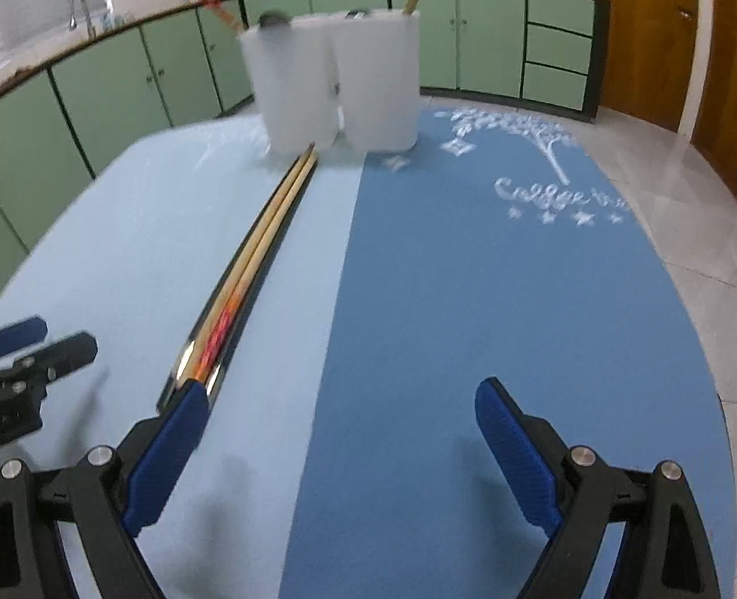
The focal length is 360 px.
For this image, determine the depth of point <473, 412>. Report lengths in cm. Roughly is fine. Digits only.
14
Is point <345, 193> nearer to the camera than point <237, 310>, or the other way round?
point <237, 310>
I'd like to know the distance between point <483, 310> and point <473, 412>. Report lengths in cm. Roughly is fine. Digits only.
6
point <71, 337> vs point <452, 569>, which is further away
point <71, 337>
